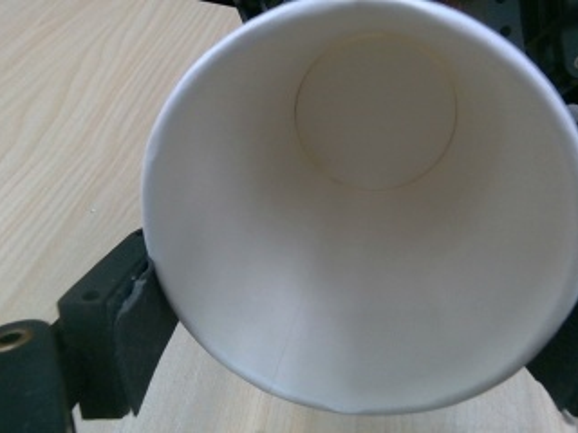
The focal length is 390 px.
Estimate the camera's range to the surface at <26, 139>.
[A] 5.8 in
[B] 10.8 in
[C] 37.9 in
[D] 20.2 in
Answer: [B]
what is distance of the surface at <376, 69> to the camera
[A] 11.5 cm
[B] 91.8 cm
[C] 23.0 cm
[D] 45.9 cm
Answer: [A]
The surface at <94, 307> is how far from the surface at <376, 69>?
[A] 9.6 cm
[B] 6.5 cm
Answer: [A]
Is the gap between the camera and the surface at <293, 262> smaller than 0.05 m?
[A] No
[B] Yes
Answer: [A]
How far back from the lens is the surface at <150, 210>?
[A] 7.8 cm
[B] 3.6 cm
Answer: [A]
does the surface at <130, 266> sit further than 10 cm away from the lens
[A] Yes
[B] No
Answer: [B]
